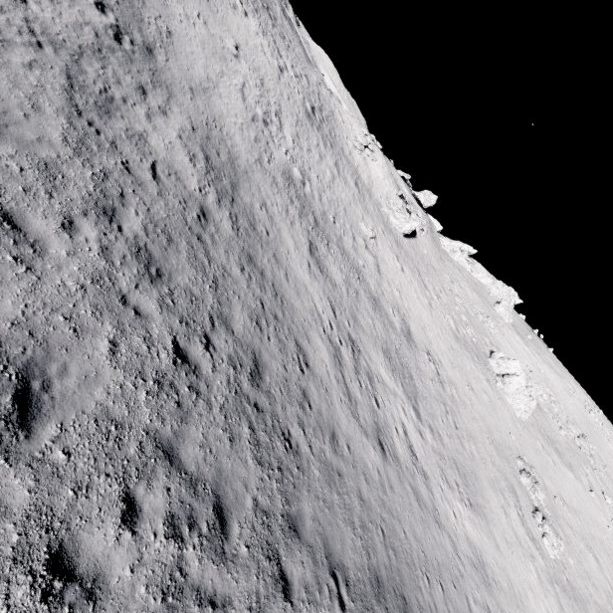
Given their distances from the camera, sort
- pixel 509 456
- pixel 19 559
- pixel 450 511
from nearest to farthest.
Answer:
pixel 19 559 < pixel 450 511 < pixel 509 456

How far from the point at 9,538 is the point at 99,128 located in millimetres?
9660

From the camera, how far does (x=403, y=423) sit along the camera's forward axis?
1757 cm

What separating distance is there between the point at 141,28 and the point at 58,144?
31.9ft

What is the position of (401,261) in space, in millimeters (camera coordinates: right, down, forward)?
(9996, -4768, 33426)

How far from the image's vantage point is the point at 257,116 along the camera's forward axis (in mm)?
20439

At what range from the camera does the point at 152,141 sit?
35.8 feet

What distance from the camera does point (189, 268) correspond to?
952cm

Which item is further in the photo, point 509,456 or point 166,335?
point 509,456

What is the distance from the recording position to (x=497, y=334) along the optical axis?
42.9 metres

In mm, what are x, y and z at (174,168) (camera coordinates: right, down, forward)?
(-4710, -4929, 11292)

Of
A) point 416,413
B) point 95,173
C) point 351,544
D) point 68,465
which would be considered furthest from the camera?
point 416,413

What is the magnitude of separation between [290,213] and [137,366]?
14186 mm

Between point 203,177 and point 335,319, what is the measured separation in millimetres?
9439

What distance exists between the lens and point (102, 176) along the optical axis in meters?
8.29

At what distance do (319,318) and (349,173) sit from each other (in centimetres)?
2256

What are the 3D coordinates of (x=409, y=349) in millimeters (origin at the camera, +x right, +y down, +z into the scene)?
(7571, 3173, 23466)

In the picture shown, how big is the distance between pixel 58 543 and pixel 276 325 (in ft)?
27.5

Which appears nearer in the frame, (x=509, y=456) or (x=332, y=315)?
(x=332, y=315)

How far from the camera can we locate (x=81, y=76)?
9.34 metres

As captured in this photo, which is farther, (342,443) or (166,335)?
(342,443)

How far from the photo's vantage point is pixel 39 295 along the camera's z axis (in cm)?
573

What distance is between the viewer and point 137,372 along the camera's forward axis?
6.60 meters
